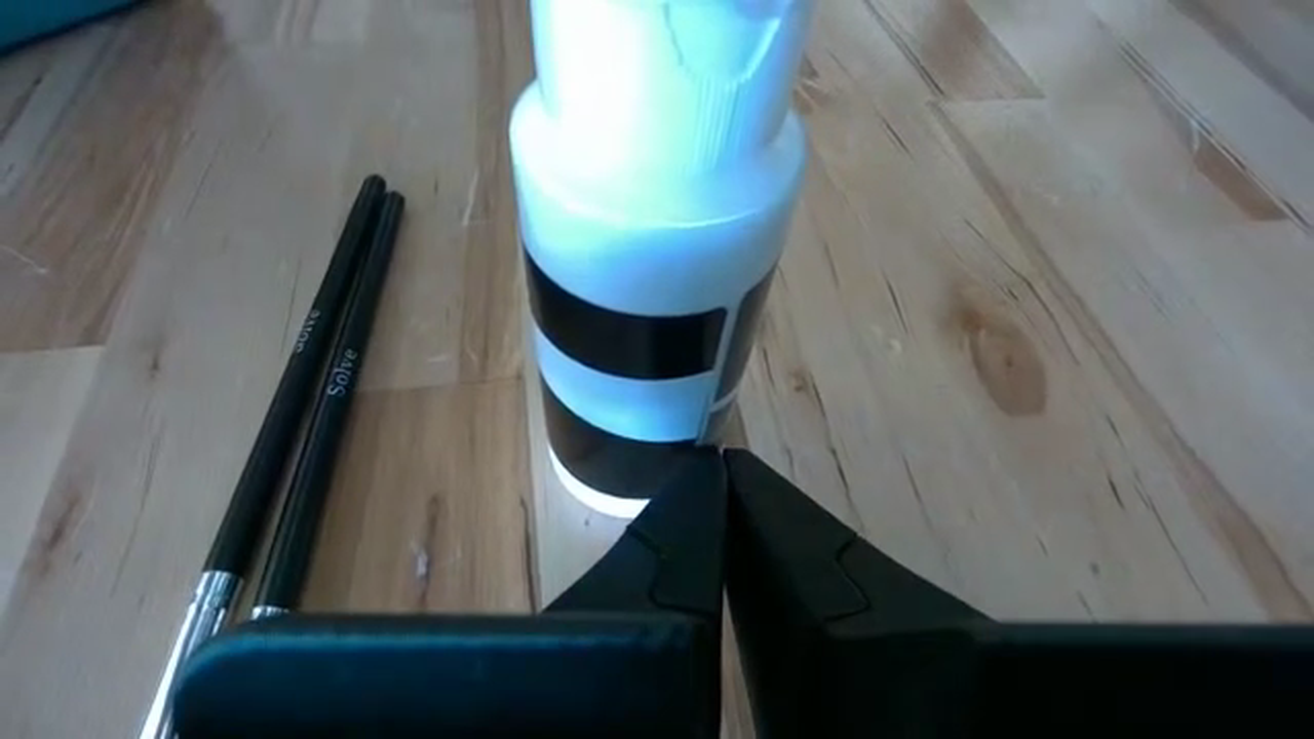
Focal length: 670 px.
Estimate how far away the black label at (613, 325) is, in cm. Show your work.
Actual size ≈ 2.5 cm
Endpoints: (531, 301), (716, 355)
Size in pixels = √((716 - 531)² + (355 - 301)²) = 193 px
Depth = focal length × actual size / size in pixels = 670 × 2.5 / 193 = 8.7 cm
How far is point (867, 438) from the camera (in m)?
0.14
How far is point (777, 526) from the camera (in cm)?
7.7
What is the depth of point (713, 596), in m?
0.06
